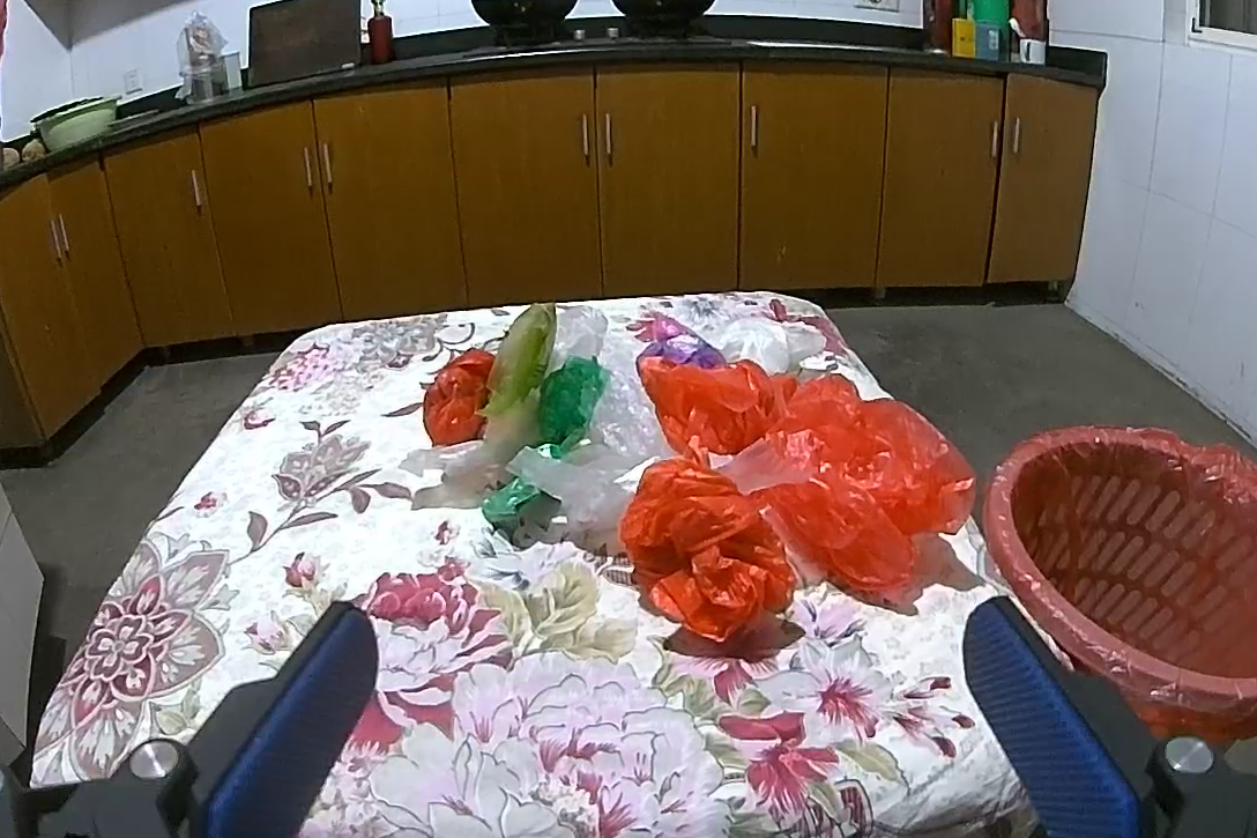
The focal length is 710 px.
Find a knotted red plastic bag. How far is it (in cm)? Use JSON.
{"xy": [713, 568], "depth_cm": 32.3}
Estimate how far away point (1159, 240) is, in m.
1.65
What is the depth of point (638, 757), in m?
0.28
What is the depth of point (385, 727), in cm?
28.3
